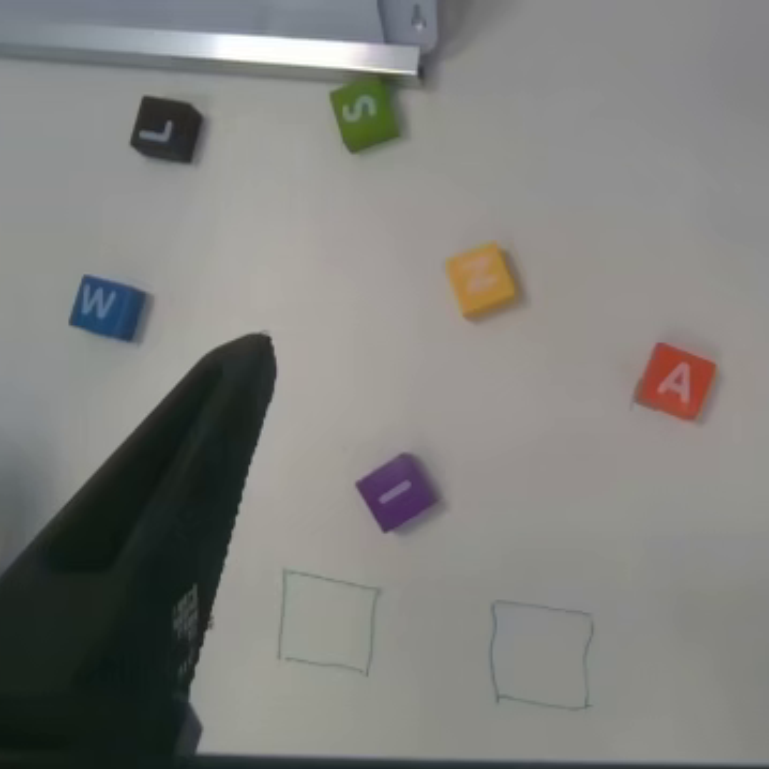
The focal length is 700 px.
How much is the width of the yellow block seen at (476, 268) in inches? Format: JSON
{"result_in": 1.1}
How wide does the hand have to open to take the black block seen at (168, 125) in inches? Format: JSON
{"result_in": 1.3}
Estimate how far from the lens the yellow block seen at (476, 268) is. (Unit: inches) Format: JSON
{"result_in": 13.8}
